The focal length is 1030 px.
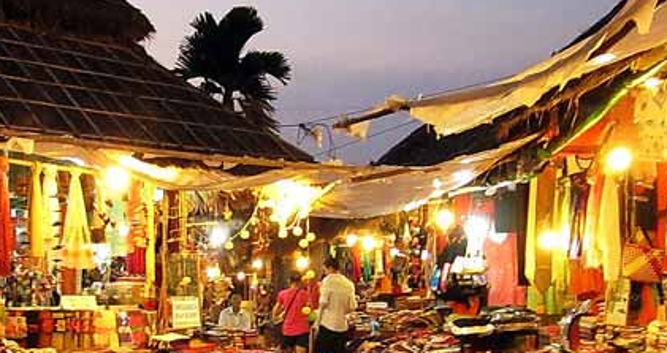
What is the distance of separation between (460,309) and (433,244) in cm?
183

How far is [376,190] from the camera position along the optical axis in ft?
38.1

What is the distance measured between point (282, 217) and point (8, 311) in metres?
4.30

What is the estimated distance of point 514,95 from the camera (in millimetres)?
6247

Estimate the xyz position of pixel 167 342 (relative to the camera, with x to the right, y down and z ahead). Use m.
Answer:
(-1.64, 1.65, 10.08)

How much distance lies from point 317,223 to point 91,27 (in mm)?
7456

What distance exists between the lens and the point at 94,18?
11.8 meters

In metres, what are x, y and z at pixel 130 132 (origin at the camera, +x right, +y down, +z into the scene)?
(-2.08, -0.46, 10.50)

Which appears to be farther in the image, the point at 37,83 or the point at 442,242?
the point at 442,242

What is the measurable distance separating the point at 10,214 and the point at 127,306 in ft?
5.14

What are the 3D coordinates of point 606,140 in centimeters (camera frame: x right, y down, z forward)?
(235, -31, 934)

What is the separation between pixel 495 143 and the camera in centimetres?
1211

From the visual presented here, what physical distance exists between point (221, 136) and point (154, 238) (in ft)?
4.47

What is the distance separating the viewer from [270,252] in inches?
852

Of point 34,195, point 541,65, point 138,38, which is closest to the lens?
point 541,65

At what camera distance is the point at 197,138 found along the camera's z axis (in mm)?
11240

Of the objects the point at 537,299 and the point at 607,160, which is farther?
the point at 537,299

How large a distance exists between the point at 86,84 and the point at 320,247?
11.1 metres

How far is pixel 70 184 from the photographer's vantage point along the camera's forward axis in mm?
10357

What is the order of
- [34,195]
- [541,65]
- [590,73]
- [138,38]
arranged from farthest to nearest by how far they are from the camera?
[138,38] → [34,195] → [590,73] → [541,65]

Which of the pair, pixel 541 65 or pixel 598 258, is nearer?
pixel 541 65

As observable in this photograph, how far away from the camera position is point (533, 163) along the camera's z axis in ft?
34.1

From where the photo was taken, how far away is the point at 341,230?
18.0 meters
